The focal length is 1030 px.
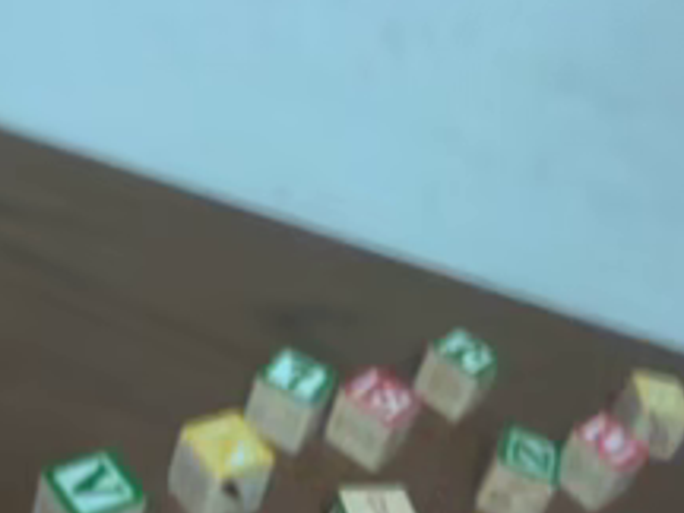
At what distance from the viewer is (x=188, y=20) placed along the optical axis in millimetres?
600

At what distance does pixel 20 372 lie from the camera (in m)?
0.474

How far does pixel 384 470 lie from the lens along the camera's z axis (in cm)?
48.8

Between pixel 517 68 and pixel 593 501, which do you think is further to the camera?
pixel 517 68

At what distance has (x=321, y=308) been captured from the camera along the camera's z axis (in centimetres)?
58.3

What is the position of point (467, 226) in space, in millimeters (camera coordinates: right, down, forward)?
(78, -19, 642)

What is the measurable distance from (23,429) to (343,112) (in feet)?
0.890

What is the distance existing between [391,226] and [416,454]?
0.610ft

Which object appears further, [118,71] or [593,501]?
[118,71]

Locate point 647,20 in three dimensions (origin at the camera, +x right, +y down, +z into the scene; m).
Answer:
(0.168, -0.130, 0.562)

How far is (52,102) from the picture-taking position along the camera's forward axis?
2.094 feet

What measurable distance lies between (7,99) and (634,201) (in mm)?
390

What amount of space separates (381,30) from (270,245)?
143mm

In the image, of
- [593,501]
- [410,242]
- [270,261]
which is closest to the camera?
[593,501]

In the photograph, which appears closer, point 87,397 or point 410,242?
point 87,397

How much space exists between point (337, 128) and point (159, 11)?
124 mm

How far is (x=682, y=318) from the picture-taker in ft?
2.141

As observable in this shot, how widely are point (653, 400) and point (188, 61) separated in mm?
328

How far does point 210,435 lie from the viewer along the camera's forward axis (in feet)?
1.406

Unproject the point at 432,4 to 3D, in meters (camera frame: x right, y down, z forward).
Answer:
(0.050, -0.141, 0.574)

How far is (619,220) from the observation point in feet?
2.047

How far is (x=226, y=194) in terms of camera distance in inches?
25.72

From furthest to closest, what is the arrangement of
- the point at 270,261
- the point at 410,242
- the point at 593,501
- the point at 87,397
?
the point at 410,242
the point at 270,261
the point at 593,501
the point at 87,397
